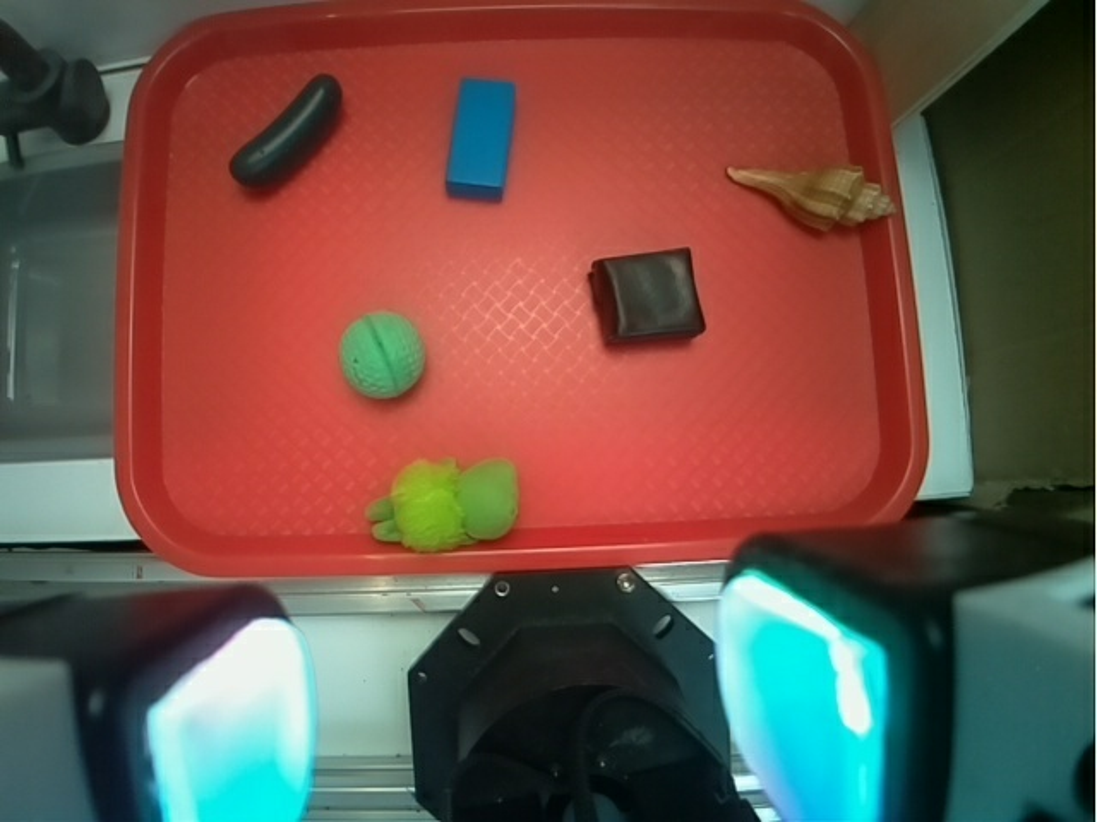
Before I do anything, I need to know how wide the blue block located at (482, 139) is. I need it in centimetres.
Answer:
2.9 cm
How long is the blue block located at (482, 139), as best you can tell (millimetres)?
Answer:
63 mm
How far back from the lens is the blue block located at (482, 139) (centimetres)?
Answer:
28.1 cm
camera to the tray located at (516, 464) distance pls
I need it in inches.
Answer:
11.3 in
